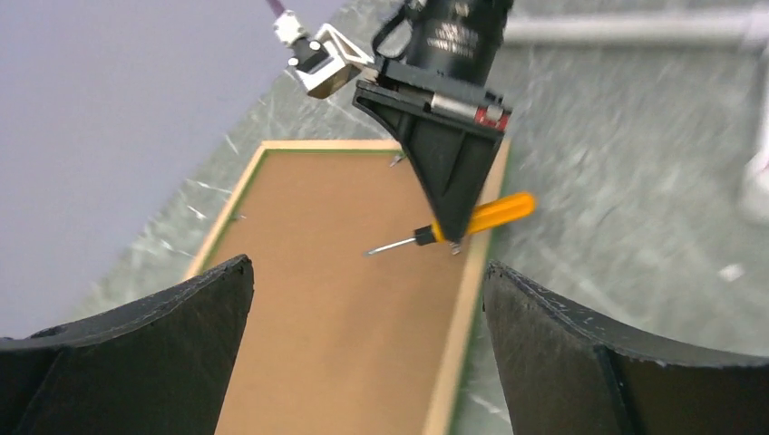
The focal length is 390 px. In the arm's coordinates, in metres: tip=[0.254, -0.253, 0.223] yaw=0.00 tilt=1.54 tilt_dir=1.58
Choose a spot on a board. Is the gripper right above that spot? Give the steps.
Board: pixel (351, 362)
Where the gripper would land: (455, 387)
Offset right in the picture ≈ -0.088 m
Offset up in the picture ≈ 0.030 m
Picture right, in the arm's axes = (cos(yaw), sin(yaw)) = (cos(0.00), sin(0.00)) = (1.000, 0.000)
Picture up, in the arm's axes = (-sin(yaw), cos(yaw)) = (0.000, 1.000)
Move = offset right × picture right + offset up × picture up = -0.088 × (1.000, 0.000) + 0.030 × (0.000, 1.000) = (-0.088, 0.030) m
New position = tip + move = (0.254, -0.253) + (-0.088, 0.030) = (0.166, -0.223) m
Length of the move = √((-0.088)² + 0.030²) = 0.093 m
Lined up (within 0.02 m)? 0.093 ≥ 0.02, so no
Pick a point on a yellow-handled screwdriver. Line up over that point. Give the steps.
Yellow-handled screwdriver: pixel (511, 207)
Where the gripper would land: (455, 387)
Offset right in the picture ≈ 0.063 m
Offset up in the picture ≈ 0.097 m
Picture right, in the arm's axes = (cos(yaw), sin(yaw)) = (cos(0.00), sin(0.00)) = (1.000, 0.000)
Picture up, in the arm's axes = (-sin(yaw), cos(yaw)) = (0.000, 1.000)
Move = offset right × picture right + offset up × picture up = 0.063 × (1.000, 0.000) + 0.097 × (0.000, 1.000) = (0.063, 0.097) m
New position = tip + move = (0.254, -0.253) + (0.063, 0.097) = (0.317, -0.156) m
Length of the move = √(0.063² + 0.097²) = 0.116 m
Already lined up (within 0.02 m)? 0.116 ≥ 0.02, so no
